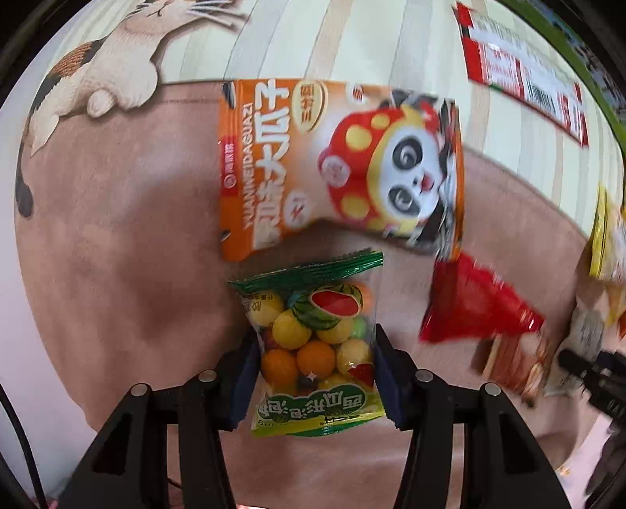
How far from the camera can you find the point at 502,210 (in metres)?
0.10

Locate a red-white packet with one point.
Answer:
[522,76]

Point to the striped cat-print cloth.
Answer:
[352,32]

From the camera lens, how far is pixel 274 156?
0.09 meters

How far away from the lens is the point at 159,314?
4.40 inches

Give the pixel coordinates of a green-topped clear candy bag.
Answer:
(314, 345)

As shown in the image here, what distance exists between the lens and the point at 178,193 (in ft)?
0.33

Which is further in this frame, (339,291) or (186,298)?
(186,298)

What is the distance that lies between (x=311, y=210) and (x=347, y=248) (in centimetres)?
2.5

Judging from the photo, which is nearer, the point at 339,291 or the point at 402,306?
the point at 339,291

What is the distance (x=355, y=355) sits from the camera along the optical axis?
0.285ft

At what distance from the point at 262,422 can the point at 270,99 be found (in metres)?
0.14

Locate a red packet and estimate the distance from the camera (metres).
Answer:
(475,303), 0.103 metres

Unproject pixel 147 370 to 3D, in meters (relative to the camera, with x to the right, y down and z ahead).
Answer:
(-0.109, 0.075, 0.118)

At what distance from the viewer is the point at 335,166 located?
0.293ft

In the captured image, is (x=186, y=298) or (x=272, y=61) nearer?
(x=272, y=61)

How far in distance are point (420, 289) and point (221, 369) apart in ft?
0.31

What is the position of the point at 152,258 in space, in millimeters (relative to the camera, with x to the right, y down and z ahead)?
(-84, 1, 107)

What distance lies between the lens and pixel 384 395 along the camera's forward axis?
0.250 feet

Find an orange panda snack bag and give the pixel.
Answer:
[335,163]

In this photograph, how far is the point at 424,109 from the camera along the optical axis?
8.0cm

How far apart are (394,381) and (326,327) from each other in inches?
1.25
